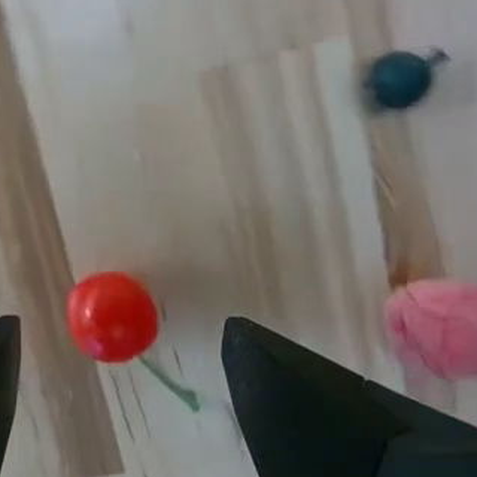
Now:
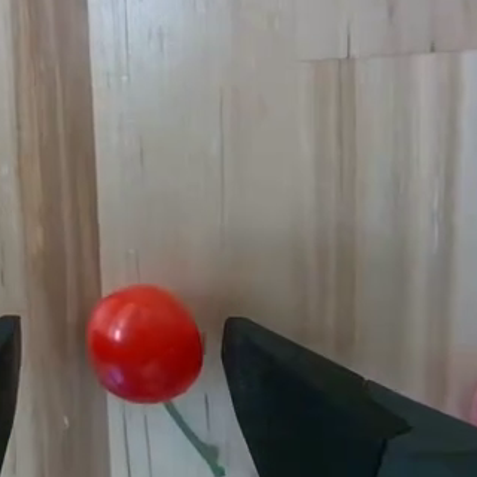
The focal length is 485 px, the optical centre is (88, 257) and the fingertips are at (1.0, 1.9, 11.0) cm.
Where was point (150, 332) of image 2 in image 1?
[114, 306]
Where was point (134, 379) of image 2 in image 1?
[110, 345]
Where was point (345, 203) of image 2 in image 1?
[250, 178]
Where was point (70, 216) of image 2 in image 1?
[38, 230]
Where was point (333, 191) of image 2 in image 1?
[238, 170]
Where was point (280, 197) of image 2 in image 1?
[199, 183]
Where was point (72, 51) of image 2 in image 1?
[13, 103]
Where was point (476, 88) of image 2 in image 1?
[329, 70]
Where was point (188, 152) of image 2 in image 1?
[116, 159]
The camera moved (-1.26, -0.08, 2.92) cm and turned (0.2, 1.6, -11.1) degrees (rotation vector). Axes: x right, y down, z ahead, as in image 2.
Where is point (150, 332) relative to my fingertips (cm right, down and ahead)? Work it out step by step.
Match in image 1: (114, 306)
Lens distortion: small
Without the rotation = (114, 306) rotated by (-0.2, -1.6, 11.1) degrees = (90, 310)
Disparity in x = 90 - 150 = -60 px
Pixels from centre = 90 - 88 = 2 px
Depth = (focal length × move right - pixels from centre × move ahead) / disparity = (485 × (-1.26) - 2 × 2.92) / (-60) = (-611.1 - 5.84) / (-60) = -616.94 / (-60) = 10.3 cm
Right of the camera = (x - centre x) × depth / focal length = (150 - 88) × 10.3 / 485 = 1.3 cm
Down from the camera = (y - centre y) × depth / focal length = (332 - 257) × 10.3 / 485 = 1.6 cm
Offset = (right, down, depth) - fingertips = (1.3, 1.6, 10.3) - (1.0, 1.9, 11.0) = (0.3, -0.3, -0.7) cm
If I closed now, would that point be between the fingertips? yes
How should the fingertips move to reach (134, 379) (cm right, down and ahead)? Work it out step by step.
Match in image 1: (110, 345)
Lens distortion: small
Without the rotation = (110, 345) rotated by (-0.2, -1.6, 11.1) degrees = (79, 348)
Disparity in x = 79 - 134 = -55 px
Pixels from centre = 79 - 88 = -9 px
Depth = (focal length × move right - pixels from centre × move ahead) / disparity = (485 × (-1.26) - (-9) × 2.92) / (-55) = (-611.1 - (-26.28)) / (-55) = -584.82 / (-55) = 10.6 cm
Right of the camera = (x - centre x) × depth / focal length = (134 - 88) × 10.6 / 485 = 1.0 cm
Down from the camera = (y - centre y) × depth / focal length = (379 - 257) × 10.6 / 485 = 2.7 cm
Offset = (right, down, depth) - fingertips = (1.0, 2.7, 10.6) - (1.0, 1.9, 11.0) = (0.0, 0.8, -0.4) cm
If I closed now, would that point be between the fingertips? yes
